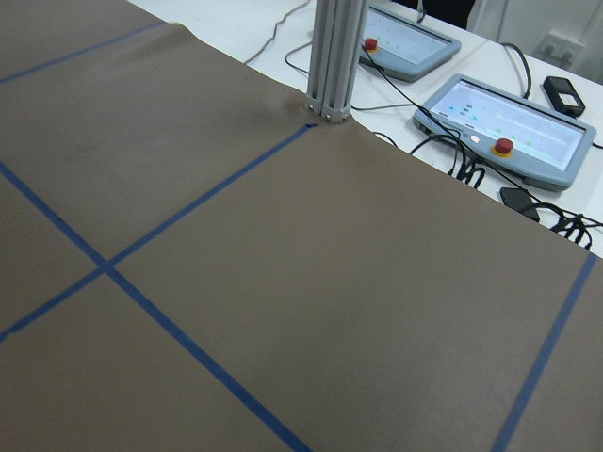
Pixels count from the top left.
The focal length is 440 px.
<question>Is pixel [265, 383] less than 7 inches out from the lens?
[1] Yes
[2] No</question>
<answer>2</answer>
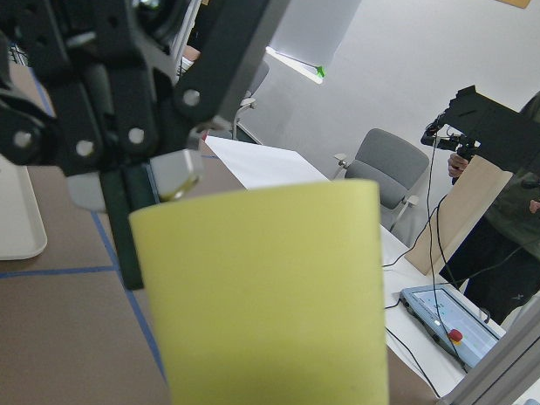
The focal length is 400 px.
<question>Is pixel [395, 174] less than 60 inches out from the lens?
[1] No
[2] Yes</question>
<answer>1</answer>
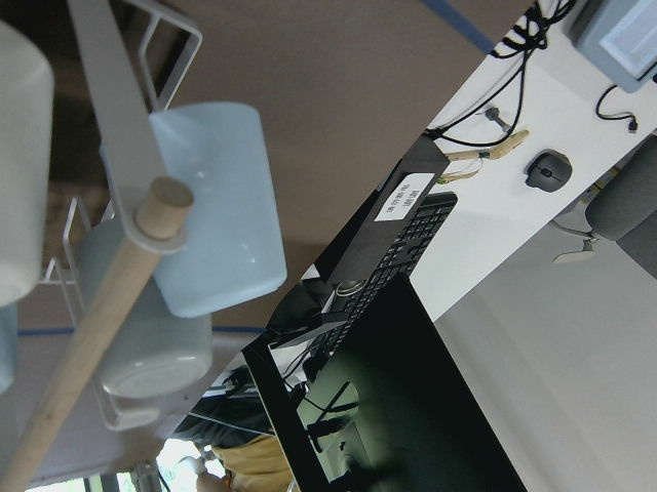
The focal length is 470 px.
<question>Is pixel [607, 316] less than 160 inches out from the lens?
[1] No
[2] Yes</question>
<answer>2</answer>
